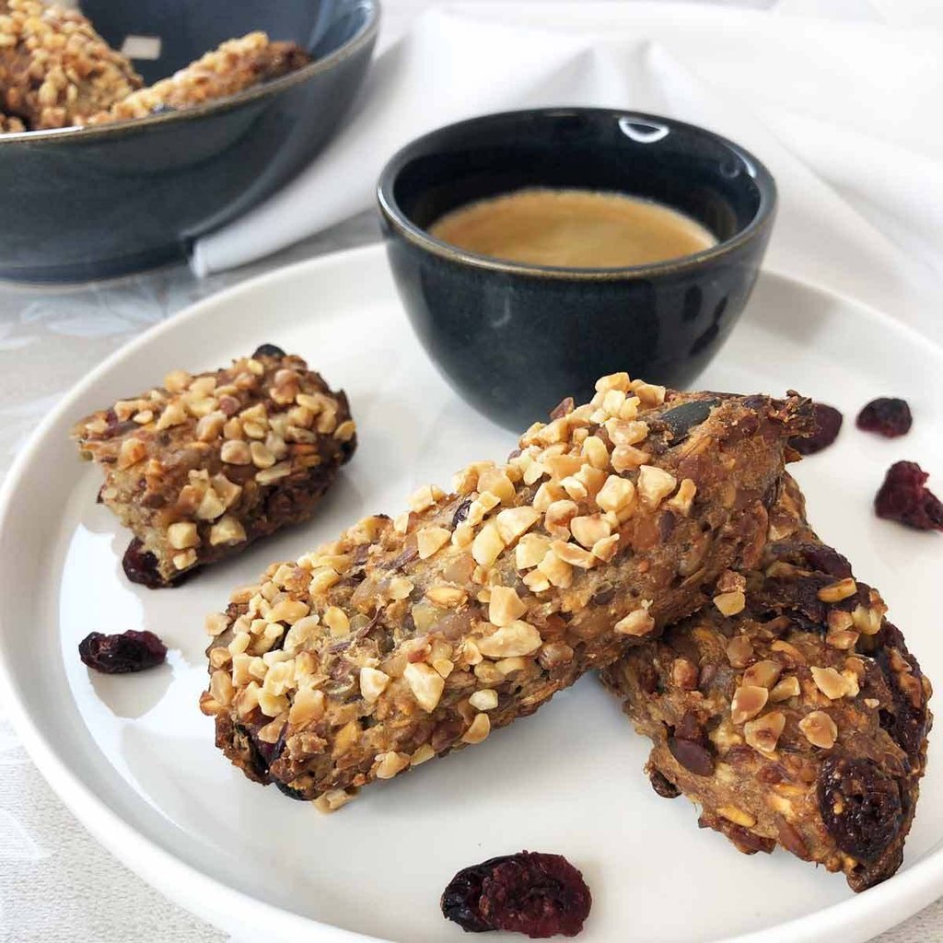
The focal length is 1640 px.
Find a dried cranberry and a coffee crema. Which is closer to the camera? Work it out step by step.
Dried cranberry: pixel (859, 806), depth ~ 22.8 cm
Coffee crema: pixel (574, 228), depth ~ 34.8 cm
Comparison: 22.8 < 34.8
Closer to the camera: dried cranberry
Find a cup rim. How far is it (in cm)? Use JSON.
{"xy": [563, 272], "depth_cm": 28.9}
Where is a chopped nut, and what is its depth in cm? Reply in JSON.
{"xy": [510, 641], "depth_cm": 23.4}
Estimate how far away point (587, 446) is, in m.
0.244
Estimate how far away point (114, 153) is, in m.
0.338
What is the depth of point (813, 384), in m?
0.342
